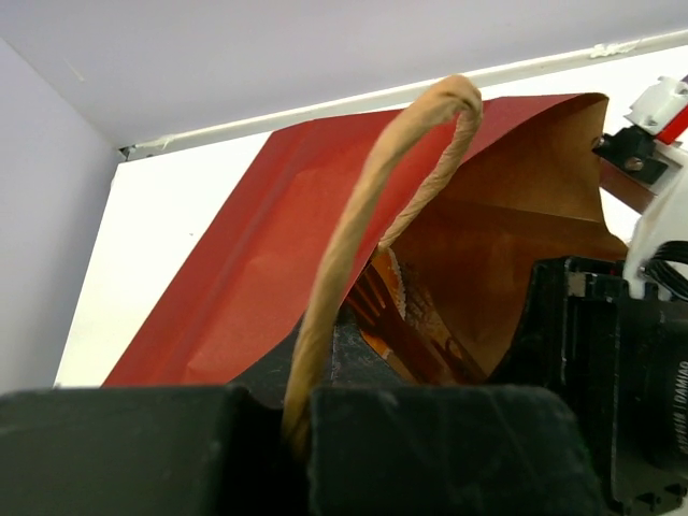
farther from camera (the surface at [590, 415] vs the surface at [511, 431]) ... The surface at [590, 415].
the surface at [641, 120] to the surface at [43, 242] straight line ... 55 centimeters.
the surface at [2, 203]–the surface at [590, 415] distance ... 54 centimeters.
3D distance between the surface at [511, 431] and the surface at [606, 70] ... 52 centimeters.
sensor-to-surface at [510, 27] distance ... 45 centimeters.
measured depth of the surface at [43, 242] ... 47 centimeters.
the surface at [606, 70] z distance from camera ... 43 centimeters.
